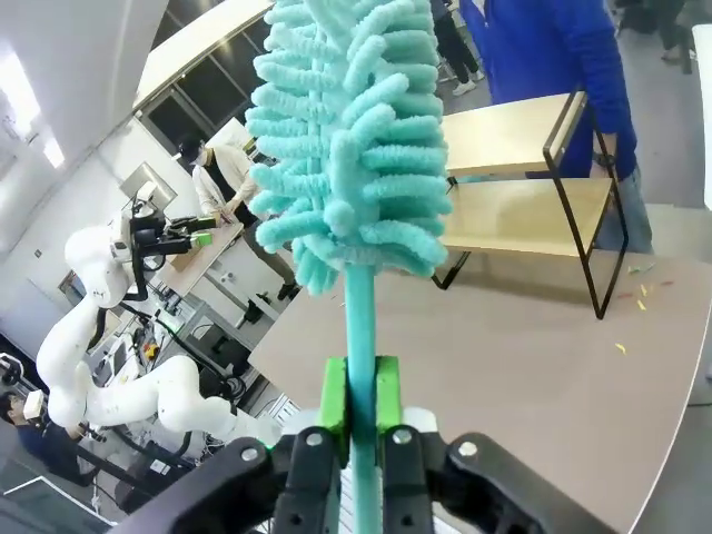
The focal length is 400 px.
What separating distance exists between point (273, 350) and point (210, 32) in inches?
268.81

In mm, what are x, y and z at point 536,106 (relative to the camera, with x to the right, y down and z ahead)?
(294, -275, 570)

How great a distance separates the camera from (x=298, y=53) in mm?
127

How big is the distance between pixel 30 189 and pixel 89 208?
5.446 feet

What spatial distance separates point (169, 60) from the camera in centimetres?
558.5

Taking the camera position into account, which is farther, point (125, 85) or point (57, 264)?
point (57, 264)

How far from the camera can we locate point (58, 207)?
198.46 inches

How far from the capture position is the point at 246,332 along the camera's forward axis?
3384 millimetres

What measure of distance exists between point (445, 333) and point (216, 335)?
2.680 meters

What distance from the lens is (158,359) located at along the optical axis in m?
2.220

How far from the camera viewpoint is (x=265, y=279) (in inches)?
148.24

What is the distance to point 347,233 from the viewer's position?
12.4 cm

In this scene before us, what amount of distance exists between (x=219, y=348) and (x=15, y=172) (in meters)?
2.762

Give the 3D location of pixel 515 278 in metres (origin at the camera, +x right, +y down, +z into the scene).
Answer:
(0.345, 0.008, 0.824)

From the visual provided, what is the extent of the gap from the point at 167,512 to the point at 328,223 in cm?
9.5

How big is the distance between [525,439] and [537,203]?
1.392 feet

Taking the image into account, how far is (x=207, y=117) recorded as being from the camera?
6335 mm

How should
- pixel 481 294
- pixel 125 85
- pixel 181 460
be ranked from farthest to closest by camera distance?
pixel 125 85 → pixel 181 460 → pixel 481 294

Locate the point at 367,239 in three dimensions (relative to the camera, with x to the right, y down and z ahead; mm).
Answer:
(4, -11, 126)

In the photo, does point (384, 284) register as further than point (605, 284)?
Yes

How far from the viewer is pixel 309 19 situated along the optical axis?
0.128 meters

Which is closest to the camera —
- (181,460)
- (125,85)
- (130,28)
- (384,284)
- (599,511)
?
(599,511)

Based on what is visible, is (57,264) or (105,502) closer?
(105,502)
